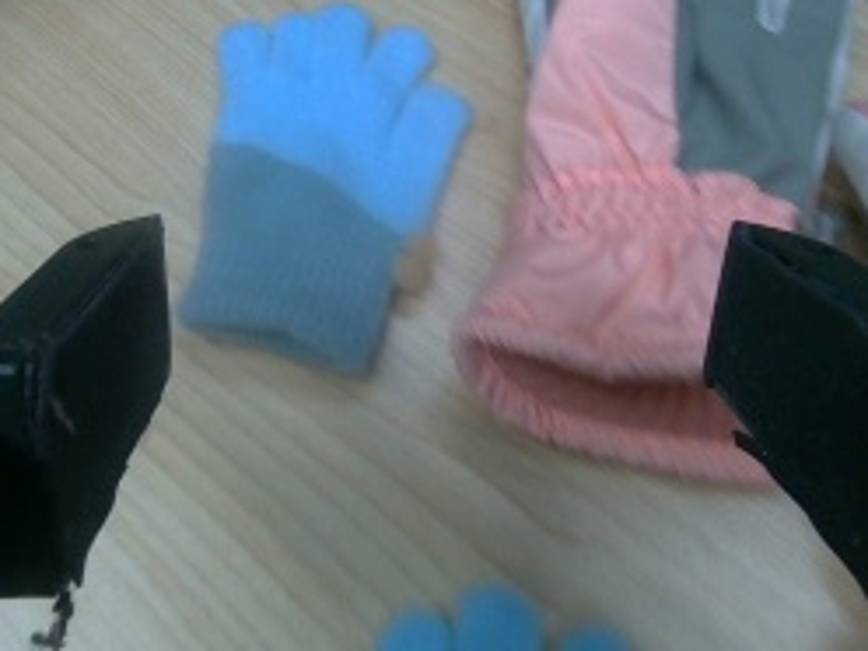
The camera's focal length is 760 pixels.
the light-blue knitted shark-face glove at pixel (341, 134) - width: 7 cm.
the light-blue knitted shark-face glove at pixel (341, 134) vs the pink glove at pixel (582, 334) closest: The pink glove.
